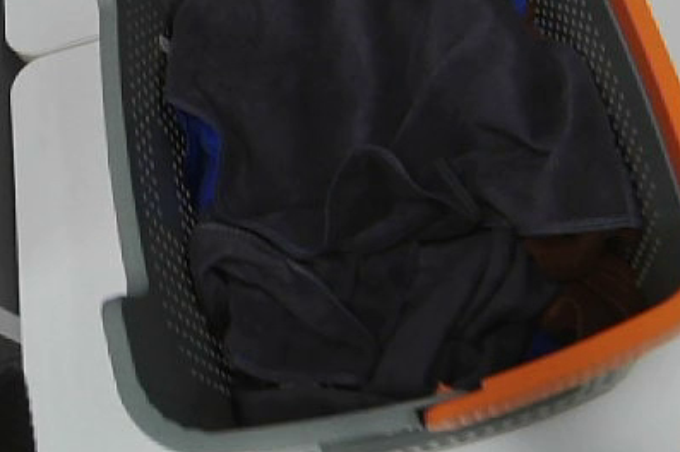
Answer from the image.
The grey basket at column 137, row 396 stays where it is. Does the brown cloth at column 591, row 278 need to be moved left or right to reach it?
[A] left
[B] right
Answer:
[A]
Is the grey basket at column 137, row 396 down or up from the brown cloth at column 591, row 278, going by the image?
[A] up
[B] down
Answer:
[B]
